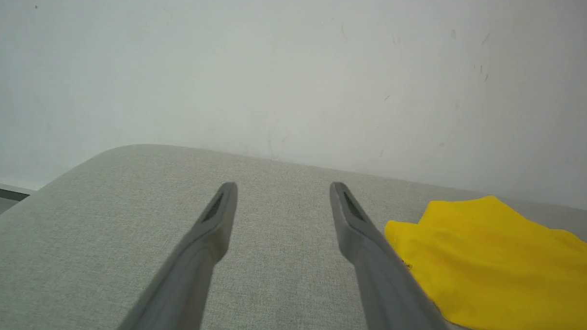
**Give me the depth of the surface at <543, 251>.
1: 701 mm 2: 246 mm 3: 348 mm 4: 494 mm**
2

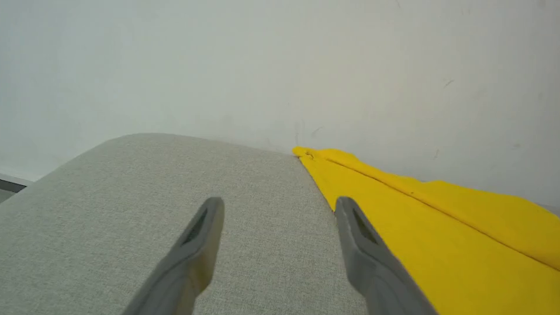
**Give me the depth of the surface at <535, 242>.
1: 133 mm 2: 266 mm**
2

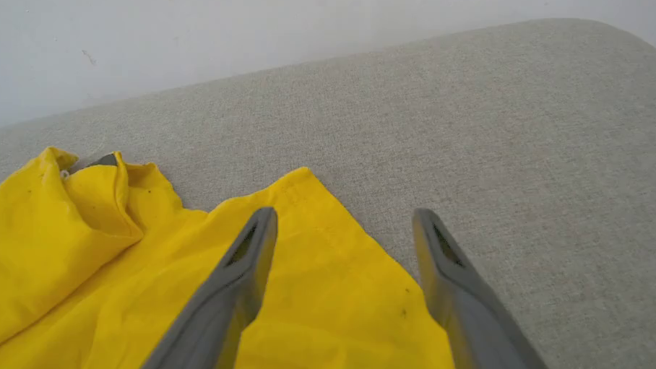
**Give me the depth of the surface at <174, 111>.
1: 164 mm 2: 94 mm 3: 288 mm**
3

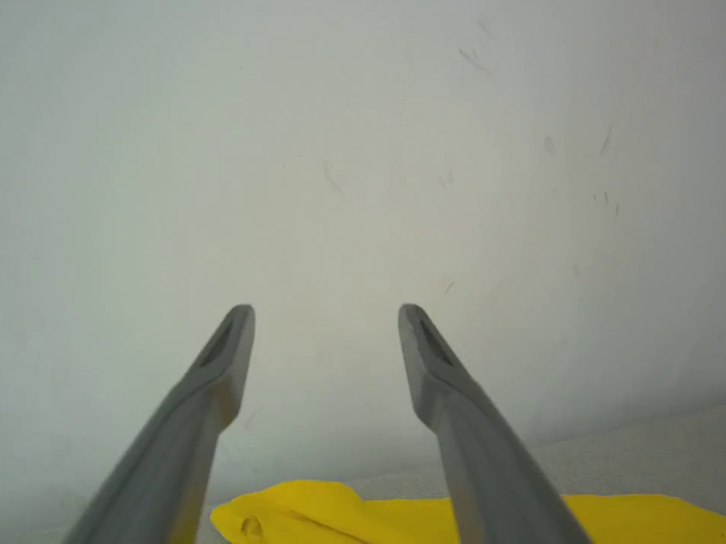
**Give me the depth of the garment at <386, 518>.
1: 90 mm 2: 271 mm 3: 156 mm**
2

